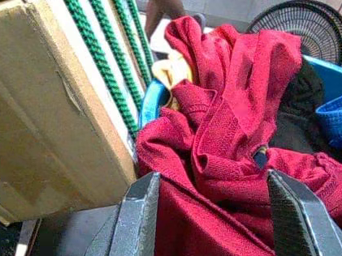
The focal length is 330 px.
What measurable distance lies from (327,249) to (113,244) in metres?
0.046

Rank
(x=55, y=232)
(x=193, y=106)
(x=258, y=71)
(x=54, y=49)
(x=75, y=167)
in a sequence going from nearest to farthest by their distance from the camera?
(x=54, y=49), (x=75, y=167), (x=193, y=106), (x=258, y=71), (x=55, y=232)

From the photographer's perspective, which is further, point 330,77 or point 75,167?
point 330,77

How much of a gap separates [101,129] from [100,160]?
0.082 feet

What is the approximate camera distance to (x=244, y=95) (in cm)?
33.1

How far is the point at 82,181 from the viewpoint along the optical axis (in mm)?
227

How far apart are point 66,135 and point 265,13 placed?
838 mm

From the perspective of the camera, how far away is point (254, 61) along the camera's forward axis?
34.7cm

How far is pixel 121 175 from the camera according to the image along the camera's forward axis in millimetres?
226

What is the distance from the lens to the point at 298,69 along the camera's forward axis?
367mm

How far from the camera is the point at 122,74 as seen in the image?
10.54 inches

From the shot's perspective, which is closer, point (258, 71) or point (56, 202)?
point (56, 202)

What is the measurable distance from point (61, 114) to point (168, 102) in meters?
0.128

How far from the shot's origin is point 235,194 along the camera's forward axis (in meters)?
0.205

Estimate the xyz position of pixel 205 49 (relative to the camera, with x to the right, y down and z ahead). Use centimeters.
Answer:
(3.3, -7.6, 32.4)

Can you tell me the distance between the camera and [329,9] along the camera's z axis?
2.850ft

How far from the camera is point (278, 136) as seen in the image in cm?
38.7

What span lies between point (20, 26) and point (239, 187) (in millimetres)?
148

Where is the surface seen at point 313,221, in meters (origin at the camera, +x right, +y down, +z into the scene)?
(0.034, 0.022, 0.077)

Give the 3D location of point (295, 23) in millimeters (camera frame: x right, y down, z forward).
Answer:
(340, -285, 915)

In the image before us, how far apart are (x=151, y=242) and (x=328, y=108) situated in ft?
1.193

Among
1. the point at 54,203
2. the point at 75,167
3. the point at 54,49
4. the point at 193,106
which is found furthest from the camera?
the point at 193,106
